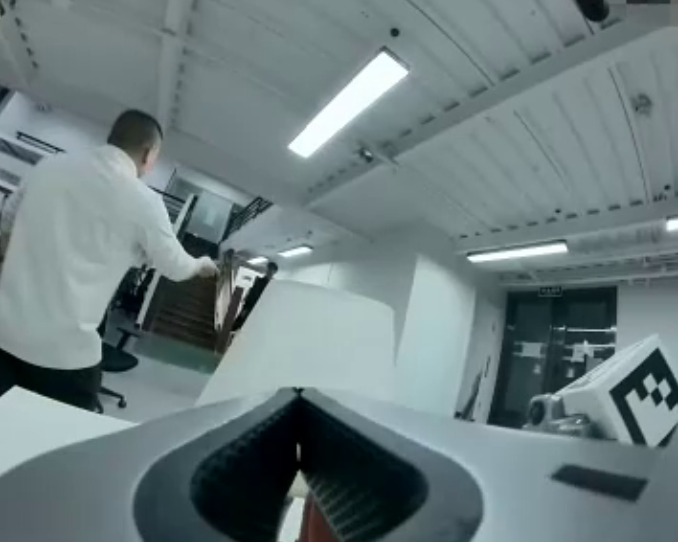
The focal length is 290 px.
The scene depth at pixel (173, 322) is 4.60 m.
The depth of pixel (541, 87) is 1.40 m.
The camera's distance to pixel (62, 125) comes out to 3.96 m.
Seen from the camera, pixel (366, 20) lies at a depth of 1.44 m.
The camera is separated from pixel (424, 194) by 3.17 m.
In this photo, of pixel (307, 326) and pixel (466, 217), the more distant one is pixel (466, 217).
